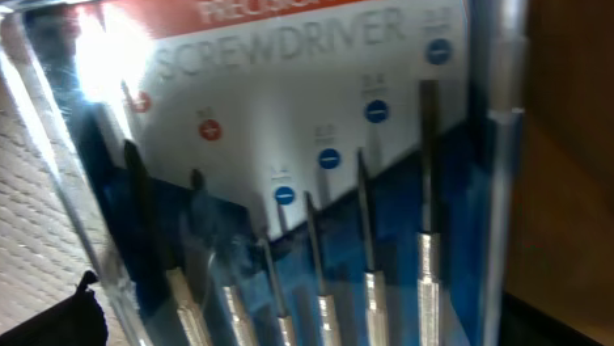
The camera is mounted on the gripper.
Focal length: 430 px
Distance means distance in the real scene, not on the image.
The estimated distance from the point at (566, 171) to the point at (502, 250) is 0.8 inches.
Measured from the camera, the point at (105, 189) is 3.0 inches away.
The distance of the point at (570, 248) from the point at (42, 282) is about 4.7 inches.
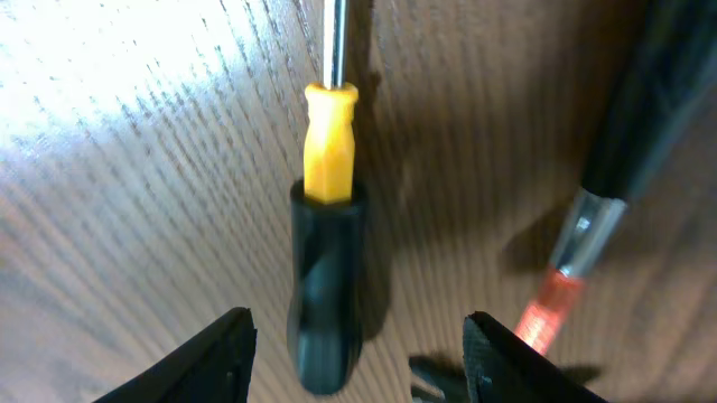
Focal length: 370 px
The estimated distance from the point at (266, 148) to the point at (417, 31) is 1.7 inches.
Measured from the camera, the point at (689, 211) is 3.7 inches away.
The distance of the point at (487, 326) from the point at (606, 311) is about 2.5 inches.
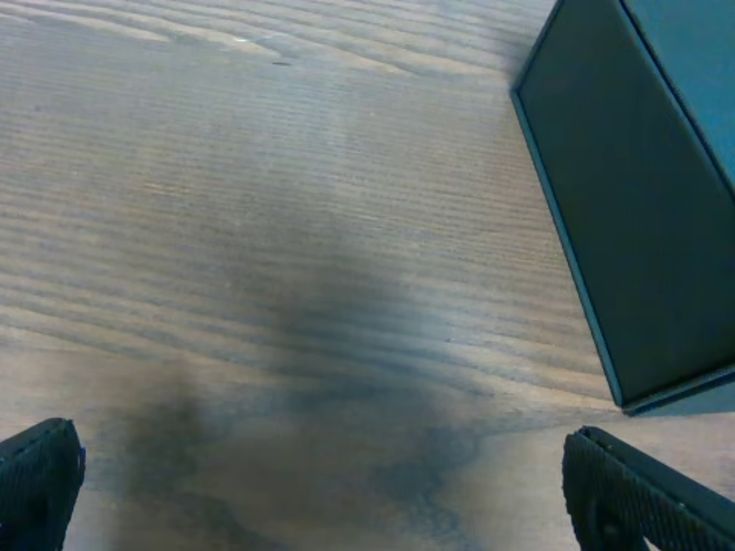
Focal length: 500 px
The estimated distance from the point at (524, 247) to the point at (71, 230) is 7.8 inches.
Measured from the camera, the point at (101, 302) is 7.3 inches away.
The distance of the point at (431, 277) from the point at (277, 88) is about 5.2 inches.
